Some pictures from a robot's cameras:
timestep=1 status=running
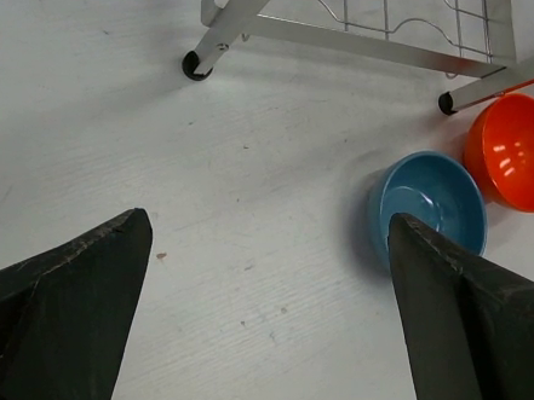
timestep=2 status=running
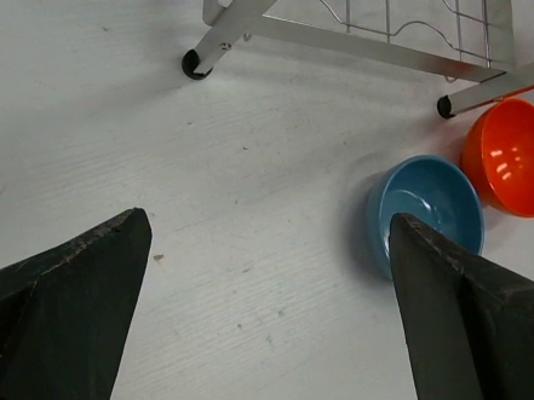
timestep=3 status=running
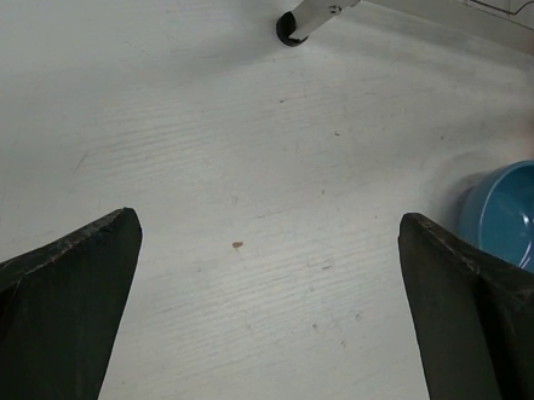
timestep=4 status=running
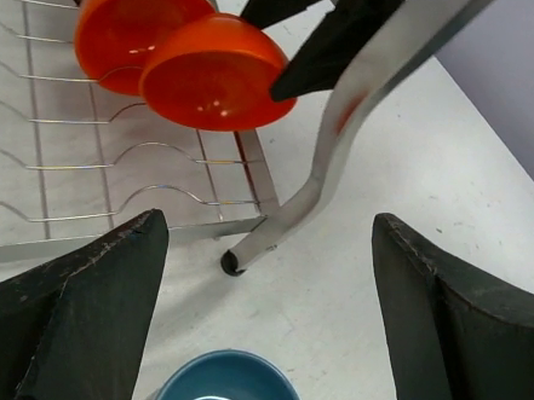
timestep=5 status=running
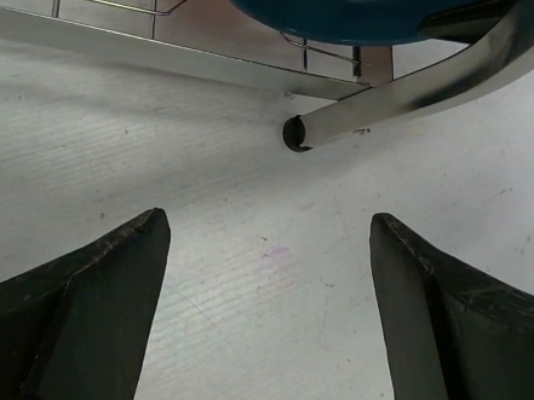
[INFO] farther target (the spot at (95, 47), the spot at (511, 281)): spot at (511, 281)
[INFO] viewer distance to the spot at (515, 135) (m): 0.417
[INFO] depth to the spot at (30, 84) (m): 0.233
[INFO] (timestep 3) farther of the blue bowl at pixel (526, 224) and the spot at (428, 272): blue bowl at pixel (526, 224)
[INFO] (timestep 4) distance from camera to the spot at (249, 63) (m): 0.323
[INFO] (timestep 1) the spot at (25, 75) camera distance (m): 0.323
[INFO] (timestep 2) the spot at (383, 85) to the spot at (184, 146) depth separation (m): 0.084
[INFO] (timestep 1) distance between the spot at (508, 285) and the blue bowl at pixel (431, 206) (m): 0.367
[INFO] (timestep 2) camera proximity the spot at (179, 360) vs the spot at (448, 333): spot at (448, 333)
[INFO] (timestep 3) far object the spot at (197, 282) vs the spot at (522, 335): spot at (197, 282)
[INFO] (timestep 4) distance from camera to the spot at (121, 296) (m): 0.116
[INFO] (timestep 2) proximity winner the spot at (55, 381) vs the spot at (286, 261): spot at (55, 381)
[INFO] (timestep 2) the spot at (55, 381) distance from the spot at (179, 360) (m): 0.257
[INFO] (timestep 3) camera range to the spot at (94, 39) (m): 0.278
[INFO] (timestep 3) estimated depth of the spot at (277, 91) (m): 0.319
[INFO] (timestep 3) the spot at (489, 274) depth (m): 0.092
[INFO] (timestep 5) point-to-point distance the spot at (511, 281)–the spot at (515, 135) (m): 0.130
